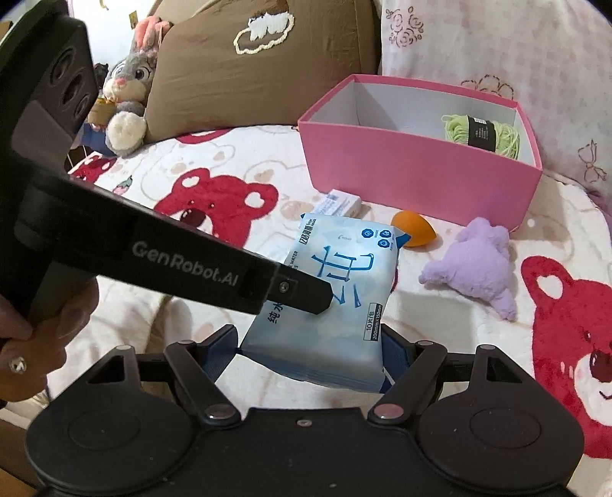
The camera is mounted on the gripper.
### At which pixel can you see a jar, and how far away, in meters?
Not in frame.

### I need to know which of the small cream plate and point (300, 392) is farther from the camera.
Not in the image.

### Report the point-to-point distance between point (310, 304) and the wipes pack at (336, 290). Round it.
0.02m.

